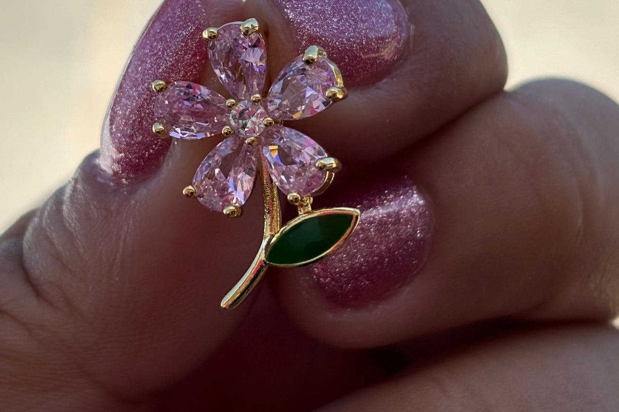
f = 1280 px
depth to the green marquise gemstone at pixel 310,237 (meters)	0.11
